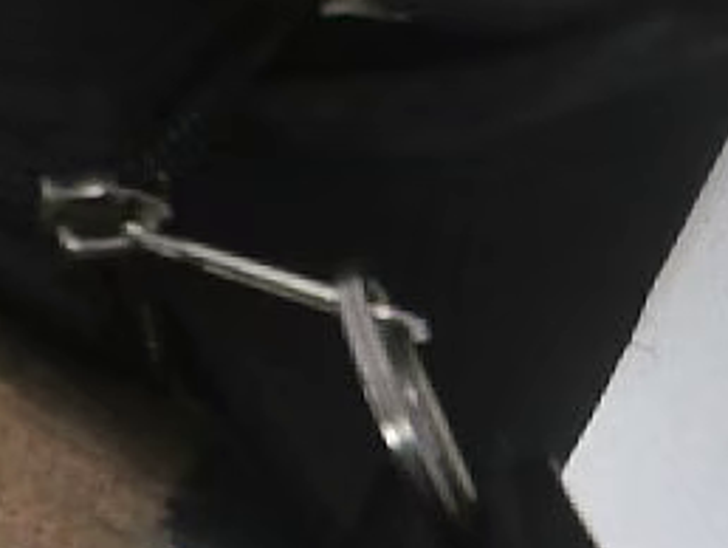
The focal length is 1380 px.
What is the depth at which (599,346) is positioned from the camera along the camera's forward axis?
296 mm

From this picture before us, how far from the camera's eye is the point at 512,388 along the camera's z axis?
0.291m

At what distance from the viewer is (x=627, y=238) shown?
0.943ft

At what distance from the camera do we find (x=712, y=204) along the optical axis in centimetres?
29.5

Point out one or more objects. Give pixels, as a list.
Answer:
- slider (100, 213)

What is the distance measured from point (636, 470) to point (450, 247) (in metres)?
0.070

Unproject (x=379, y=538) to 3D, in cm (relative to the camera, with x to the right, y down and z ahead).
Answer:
(0.1, 1.9, 10.2)

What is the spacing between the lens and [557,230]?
0.925ft

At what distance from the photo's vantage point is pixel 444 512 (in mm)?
106

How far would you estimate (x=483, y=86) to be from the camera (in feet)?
0.882

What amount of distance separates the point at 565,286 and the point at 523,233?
0.052 feet

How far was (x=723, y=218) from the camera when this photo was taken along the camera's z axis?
0.967 ft

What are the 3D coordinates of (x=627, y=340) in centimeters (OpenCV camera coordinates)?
(5.8, 1.5, 30.1)
